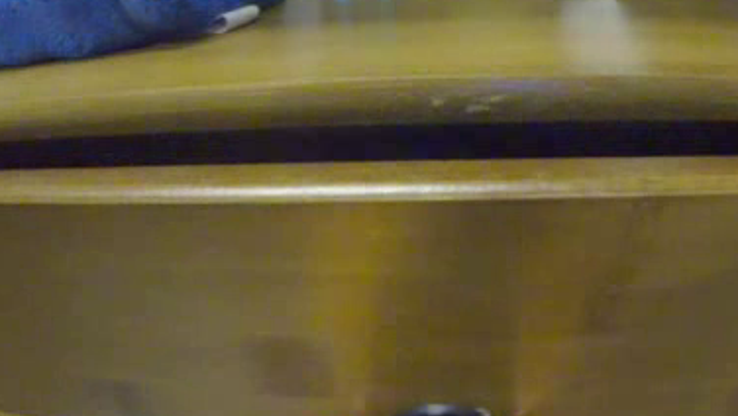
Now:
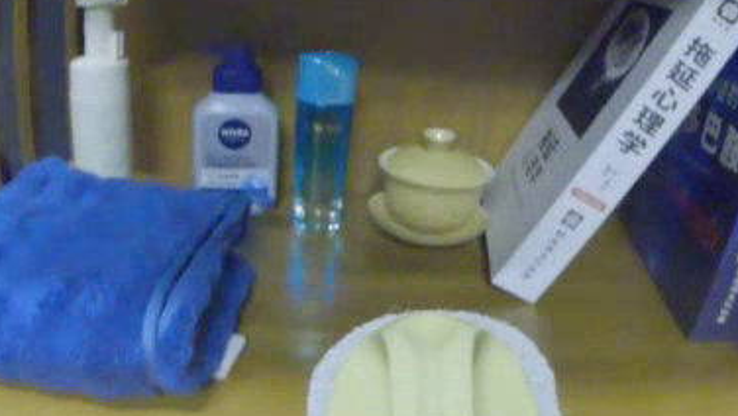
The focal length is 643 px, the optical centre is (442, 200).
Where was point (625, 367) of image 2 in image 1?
[727, 16]
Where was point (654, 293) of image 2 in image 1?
out of view
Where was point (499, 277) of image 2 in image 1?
out of view
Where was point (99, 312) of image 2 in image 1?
out of view
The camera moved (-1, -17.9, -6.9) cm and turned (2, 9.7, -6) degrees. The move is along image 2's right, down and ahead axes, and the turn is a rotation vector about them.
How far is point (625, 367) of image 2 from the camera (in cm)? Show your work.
Match in image 1: (727, 16)
Lens distortion: too large to triangulate
Depth ~ 34.2 cm
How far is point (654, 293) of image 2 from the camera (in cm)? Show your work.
Match in image 1: out of view, so can't triangulate
Depth ~ 42.6 cm
